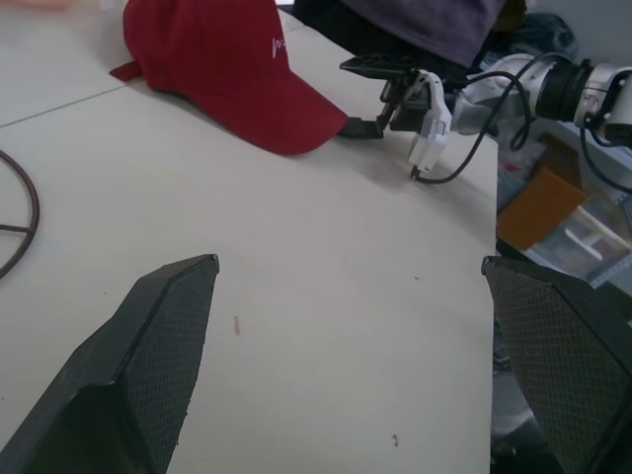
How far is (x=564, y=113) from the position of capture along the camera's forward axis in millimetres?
407

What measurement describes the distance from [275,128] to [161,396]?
1.109 ft

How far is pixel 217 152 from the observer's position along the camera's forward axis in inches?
13.43

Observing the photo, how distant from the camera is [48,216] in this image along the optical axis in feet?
0.757

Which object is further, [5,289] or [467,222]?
[467,222]

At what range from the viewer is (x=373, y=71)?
38.4 cm

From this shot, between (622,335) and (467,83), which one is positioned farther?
(467,83)

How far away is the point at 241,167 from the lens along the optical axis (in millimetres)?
341

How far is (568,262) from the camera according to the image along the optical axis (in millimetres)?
1591

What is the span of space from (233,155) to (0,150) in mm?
165

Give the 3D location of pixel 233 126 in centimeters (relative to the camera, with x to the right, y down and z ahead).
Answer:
(-7.8, -10.7, 36.7)

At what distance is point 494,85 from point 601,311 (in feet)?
1.402

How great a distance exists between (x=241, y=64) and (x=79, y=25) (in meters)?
0.173

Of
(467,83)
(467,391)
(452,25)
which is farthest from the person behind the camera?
(452,25)

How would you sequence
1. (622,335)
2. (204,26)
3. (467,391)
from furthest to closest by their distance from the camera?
(204,26)
(467,391)
(622,335)

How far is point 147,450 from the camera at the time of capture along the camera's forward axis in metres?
0.063

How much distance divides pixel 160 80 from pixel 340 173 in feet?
0.623

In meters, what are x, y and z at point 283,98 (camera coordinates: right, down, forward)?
(-0.032, -0.142, 0.389)

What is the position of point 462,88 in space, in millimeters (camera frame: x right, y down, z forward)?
(166, -172, 438)

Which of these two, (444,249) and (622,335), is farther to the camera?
(444,249)

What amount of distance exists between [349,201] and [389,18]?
0.514 m

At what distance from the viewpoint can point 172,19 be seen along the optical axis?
0.341 m

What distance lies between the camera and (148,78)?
352 mm
